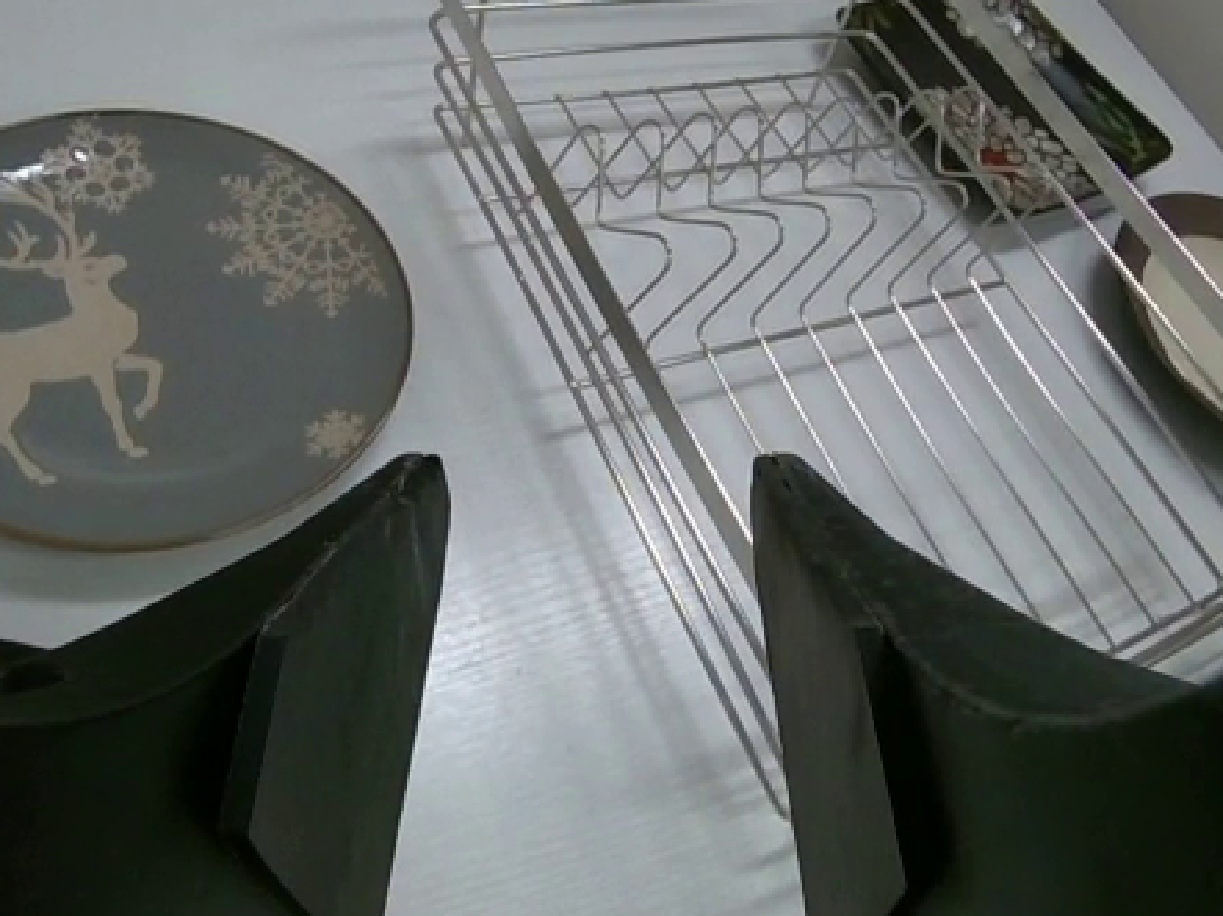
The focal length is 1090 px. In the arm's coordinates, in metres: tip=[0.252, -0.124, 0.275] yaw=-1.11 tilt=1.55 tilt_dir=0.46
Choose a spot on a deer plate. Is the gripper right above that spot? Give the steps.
Deer plate: at (117, 327)
Where the gripper would land: (366, 882)
Error right in the image ≈ -0.128 m
Error up in the image ≈ 0.193 m
Image right, in the arm's axes = (cos(yaw), sin(yaw)) = (cos(-1.11), sin(-1.11)) = (0.445, -0.896)
Image up, in the arm's axes = (-sin(yaw), cos(yaw)) = (0.896, 0.445)
Move = error right × image right + error up × image up = -0.128 × (0.445, -0.896) + 0.193 × (0.896, 0.445) = (0.116, 0.201) m
Target = tip + move = (0.252, -0.124) + (0.116, 0.201) = (0.368, 0.077) m
Distance to move = √(0.116² + 0.201²) = 0.232 m
Lined up (within 0.02 m)? 0.232 ≥ 0.02, so no
